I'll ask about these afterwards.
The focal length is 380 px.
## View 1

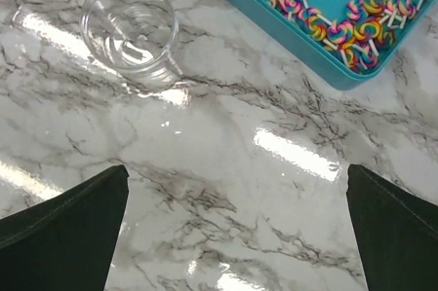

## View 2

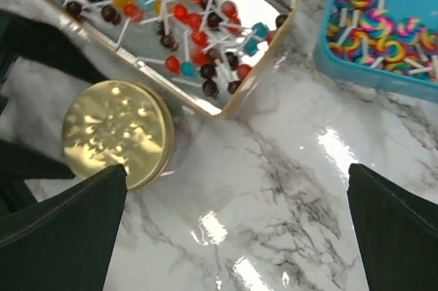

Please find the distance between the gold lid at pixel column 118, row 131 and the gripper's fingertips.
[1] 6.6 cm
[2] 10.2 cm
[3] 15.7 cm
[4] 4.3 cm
3
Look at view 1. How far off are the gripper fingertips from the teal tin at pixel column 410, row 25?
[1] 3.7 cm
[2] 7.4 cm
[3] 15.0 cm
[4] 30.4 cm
4
